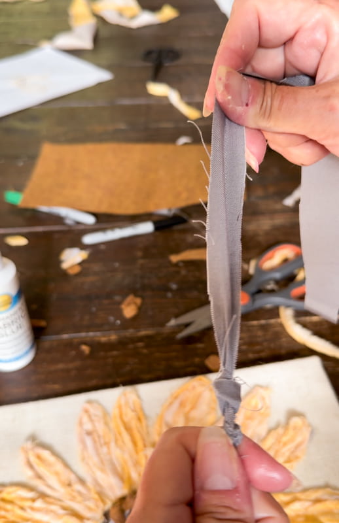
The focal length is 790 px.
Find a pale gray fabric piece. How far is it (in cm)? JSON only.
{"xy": [227, 255], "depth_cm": 44.6}
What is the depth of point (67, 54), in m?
0.994
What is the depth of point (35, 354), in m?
0.595
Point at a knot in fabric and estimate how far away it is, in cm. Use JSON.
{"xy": [229, 404], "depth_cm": 46.7}
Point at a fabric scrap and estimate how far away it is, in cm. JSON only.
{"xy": [116, 176], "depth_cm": 77.1}
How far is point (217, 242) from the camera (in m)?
0.443
